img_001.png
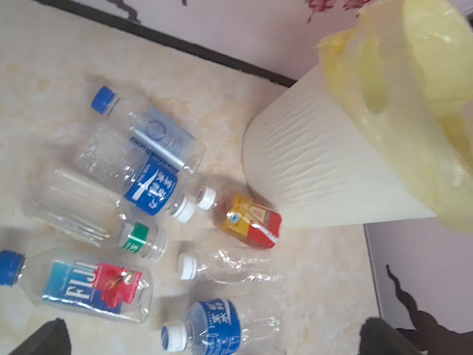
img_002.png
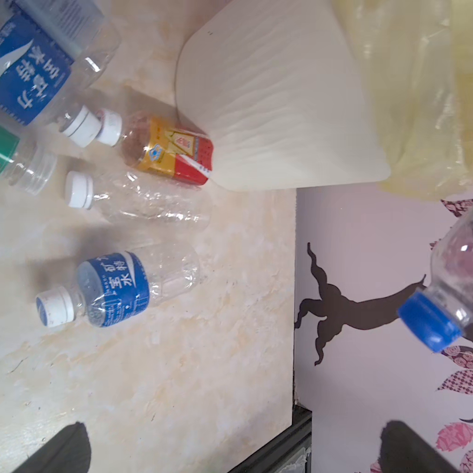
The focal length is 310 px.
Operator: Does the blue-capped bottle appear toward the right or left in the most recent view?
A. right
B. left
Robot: B
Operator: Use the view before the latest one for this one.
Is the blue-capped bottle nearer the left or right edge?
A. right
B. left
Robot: B
